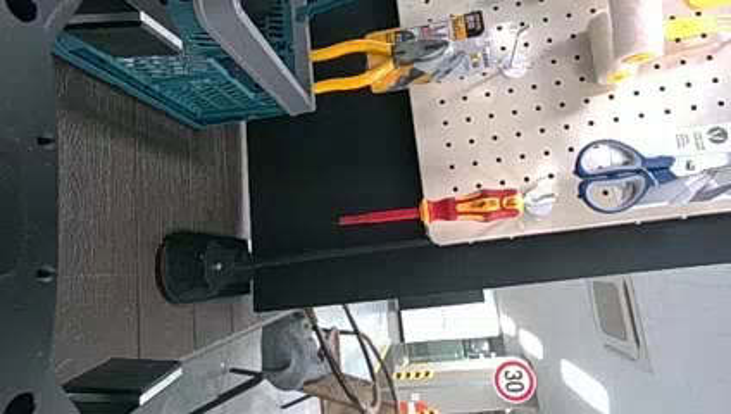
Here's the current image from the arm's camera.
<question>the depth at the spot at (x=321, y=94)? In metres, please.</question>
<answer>Around 0.565 metres.</answer>
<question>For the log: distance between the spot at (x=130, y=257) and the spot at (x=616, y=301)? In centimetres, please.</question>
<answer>The distance is about 376.4 centimetres.</answer>
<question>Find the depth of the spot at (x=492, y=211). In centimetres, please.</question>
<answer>About 36.2 centimetres.</answer>
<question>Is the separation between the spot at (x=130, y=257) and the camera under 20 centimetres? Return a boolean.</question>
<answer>false</answer>
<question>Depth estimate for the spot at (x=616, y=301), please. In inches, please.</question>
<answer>The depth is 125.8 inches.</answer>
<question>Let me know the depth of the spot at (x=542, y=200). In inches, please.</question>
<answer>Depth: 17.4 inches.</answer>
